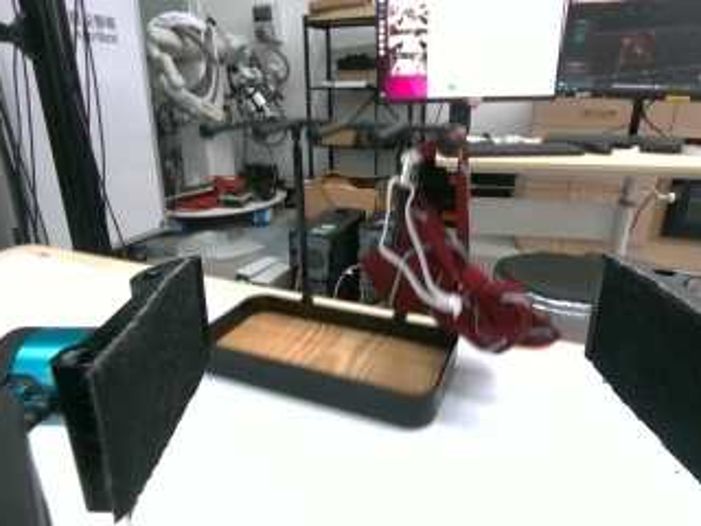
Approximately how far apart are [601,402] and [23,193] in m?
1.365

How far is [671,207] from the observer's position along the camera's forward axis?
2.295 m

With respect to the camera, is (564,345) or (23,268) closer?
(564,345)

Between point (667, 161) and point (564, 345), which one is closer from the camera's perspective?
point (564, 345)

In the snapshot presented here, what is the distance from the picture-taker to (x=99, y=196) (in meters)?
1.350

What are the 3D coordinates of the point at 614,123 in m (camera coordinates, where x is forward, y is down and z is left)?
(2.209, -0.646, -1.226)

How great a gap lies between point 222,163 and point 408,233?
286.9cm

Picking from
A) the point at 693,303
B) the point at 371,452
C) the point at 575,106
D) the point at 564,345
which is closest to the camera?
the point at 693,303

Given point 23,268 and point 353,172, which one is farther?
point 353,172

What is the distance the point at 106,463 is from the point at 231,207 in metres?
2.857

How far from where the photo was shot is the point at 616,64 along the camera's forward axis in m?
1.569

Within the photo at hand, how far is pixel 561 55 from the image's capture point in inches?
63.91

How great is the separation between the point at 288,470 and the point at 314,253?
54.81 inches

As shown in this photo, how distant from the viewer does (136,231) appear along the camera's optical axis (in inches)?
93.61

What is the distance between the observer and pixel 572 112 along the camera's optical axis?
2.265 meters

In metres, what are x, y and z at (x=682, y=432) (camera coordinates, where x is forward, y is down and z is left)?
(0.076, 0.027, -0.053)

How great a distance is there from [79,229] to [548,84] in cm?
155.3

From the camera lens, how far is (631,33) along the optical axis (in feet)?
4.997

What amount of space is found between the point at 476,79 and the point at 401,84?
0.250 meters

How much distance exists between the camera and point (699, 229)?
2296 millimetres

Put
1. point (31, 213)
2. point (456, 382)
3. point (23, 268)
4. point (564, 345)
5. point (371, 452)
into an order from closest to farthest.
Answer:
point (371, 452)
point (456, 382)
point (564, 345)
point (23, 268)
point (31, 213)

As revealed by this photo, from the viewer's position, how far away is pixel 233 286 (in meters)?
0.540

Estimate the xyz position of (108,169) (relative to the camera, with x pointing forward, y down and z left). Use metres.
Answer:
(2.163, -0.427, 1.111)
